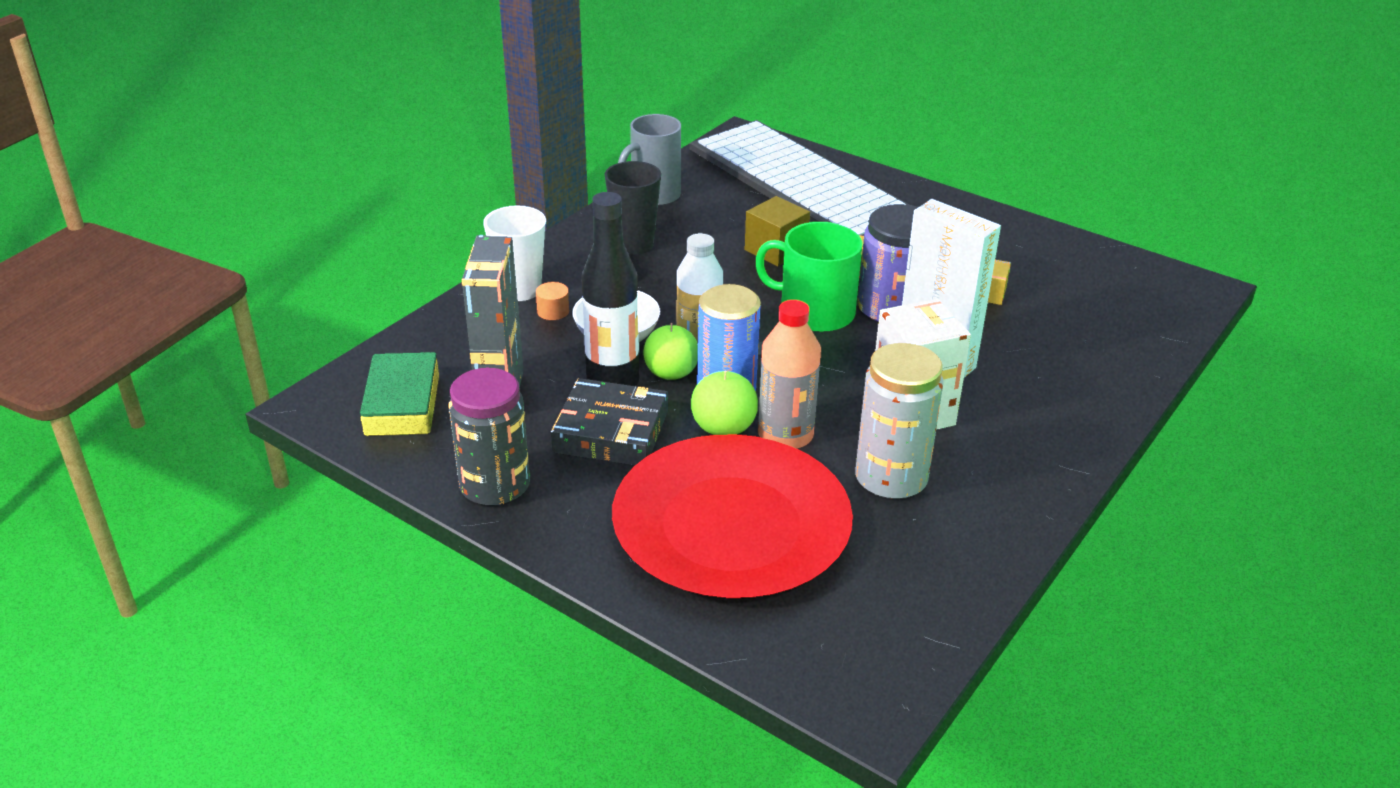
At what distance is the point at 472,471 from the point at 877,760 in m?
0.481

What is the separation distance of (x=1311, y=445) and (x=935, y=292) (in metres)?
1.564

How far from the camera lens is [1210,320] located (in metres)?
1.605

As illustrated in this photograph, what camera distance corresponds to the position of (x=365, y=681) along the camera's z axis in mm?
2143

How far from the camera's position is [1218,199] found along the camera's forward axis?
348.0cm

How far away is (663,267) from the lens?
1.685m

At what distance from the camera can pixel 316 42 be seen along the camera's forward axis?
423.4 centimetres

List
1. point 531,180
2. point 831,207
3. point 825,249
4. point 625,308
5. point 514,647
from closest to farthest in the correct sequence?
point 625,308, point 825,249, point 831,207, point 514,647, point 531,180

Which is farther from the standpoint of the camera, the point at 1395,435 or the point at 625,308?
the point at 1395,435

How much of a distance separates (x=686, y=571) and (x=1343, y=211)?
9.367 feet

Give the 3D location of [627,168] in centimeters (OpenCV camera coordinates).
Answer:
(-9.4, -29.1, 169.6)

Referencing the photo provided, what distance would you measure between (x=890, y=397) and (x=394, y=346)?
612 mm

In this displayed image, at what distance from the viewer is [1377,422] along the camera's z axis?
8.943 ft

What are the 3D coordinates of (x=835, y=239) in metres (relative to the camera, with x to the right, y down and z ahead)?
(0.165, -0.188, 1.595)

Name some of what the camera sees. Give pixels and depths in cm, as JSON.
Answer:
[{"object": "sponge", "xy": [400, 394], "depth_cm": 141.2}, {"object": "plate", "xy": [732, 516], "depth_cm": 130.7}]

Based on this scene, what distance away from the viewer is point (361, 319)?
2977 millimetres

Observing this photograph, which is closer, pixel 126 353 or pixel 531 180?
pixel 126 353

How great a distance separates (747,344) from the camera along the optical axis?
1.410 m
